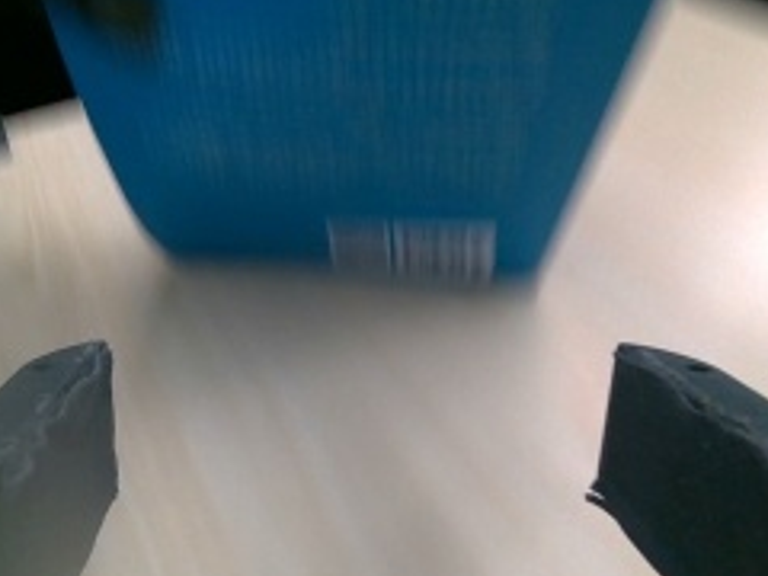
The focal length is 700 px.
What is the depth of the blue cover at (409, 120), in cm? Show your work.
Physical size ≈ 18.3 cm
Edge pixels: (91, 120), (600, 120)
Size in pixels = 600 − 91 = 509 px
Distance from the camera = focal length × physical size / size in pixels = 700 × 18.3 / 509 = 25.2 cm
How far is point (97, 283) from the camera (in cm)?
33.0
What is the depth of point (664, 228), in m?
0.328
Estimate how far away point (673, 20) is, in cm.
49.2
